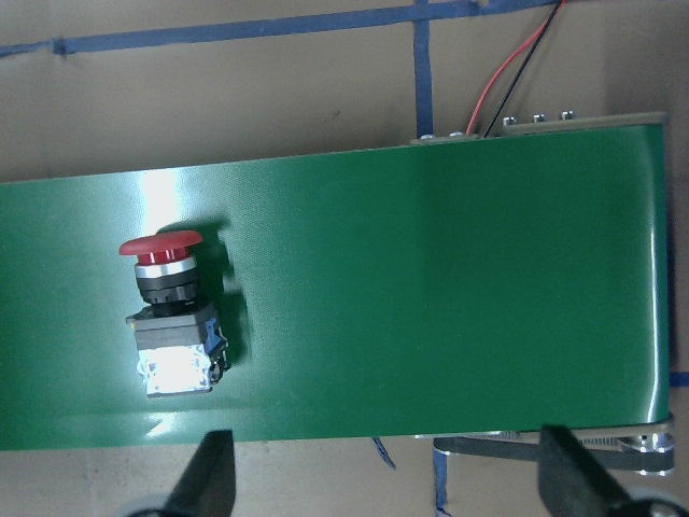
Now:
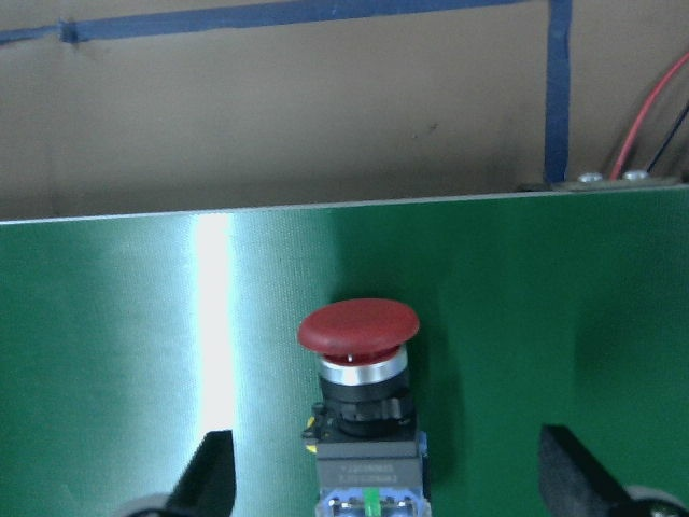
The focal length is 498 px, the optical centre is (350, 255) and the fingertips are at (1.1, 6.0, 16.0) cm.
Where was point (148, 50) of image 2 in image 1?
[121, 59]
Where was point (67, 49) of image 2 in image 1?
[57, 59]
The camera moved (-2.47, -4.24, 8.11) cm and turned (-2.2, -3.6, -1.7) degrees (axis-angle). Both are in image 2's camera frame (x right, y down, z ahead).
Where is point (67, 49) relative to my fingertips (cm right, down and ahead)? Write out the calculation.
Same point in image 1: (57, 59)
Lens distortion: small
Corrected for the turn = (57, 59) rotated by (2.2, 3.6, 1.7) degrees = (99, 36)
Shift in x = 99 - 67 = 32 px
Pixels from centre = 99 - 350 = -251 px
Depth = (focal length * move right - pixels from centre * move ahead) / shift = (498 * (-2.47) - (-251) * 8.11) / 32 = (-1230.06 - (-2035.61)) / 32 = 805.55 / 32 = 25.2 cm
Right of the camera = (x - centre x) * depth / focal length = (67 - 350) * 25.2 / 498 = -14.3 cm
Down from the camera = (y - centre y) * depth / focal length = (49 - 255) * 25.2 / 498 = -10.4 cm
From the fingertips = (right, down, depth) - fingertips = (-14.3, -10.4, 25.2) - (1.1, 6.0, 16.0) = (-15.4, -16.4, 9.2) cm
If I closed now, would that point be between the fingertips? no
